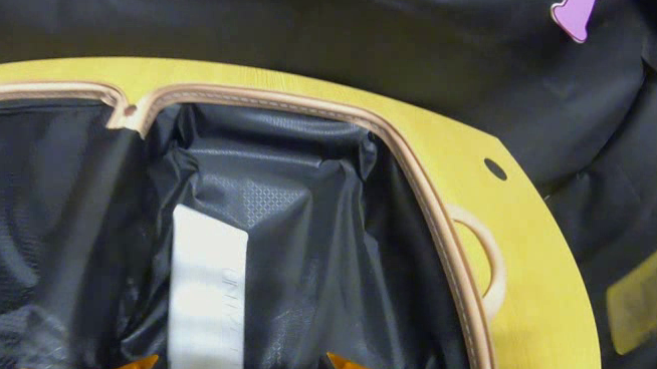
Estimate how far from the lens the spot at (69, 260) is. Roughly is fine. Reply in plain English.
Approximately 106 mm.
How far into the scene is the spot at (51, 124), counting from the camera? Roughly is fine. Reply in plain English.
173 mm from the camera.
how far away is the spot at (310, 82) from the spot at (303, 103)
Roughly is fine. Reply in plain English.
208 mm
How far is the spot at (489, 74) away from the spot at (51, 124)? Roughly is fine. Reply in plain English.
About 620 mm.
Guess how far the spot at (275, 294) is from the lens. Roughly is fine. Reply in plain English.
Depth: 204 mm.
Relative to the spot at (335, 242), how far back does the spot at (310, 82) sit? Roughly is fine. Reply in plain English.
204 mm.
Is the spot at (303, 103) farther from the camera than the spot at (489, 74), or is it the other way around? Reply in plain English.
The spot at (489, 74) is the more distant one.
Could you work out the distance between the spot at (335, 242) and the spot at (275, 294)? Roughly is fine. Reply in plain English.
approx 72 mm
